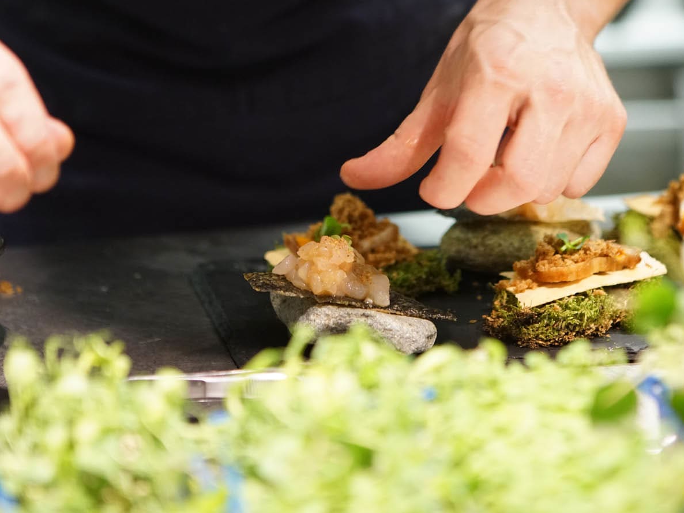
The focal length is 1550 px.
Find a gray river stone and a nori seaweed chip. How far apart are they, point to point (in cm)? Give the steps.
Gray river stone: pixel (346, 317), depth ≈ 62.9 cm
Nori seaweed chip: pixel (351, 303), depth ≈ 64.4 cm
Gap across the image ≈ 0.5 cm
Depth gap = 64.4 - 62.9 = 1.5 cm
Total distance = √(gap across the image² + depth gap²) = √(0.5² + 1.5²) = 1.6 cm
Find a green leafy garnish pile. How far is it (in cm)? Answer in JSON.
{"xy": [552, 319], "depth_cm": 65.7}
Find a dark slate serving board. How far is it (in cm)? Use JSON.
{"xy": [264, 326], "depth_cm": 66.3}
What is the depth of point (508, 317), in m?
0.66
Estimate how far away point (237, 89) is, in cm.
83.4
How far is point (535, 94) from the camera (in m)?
0.64
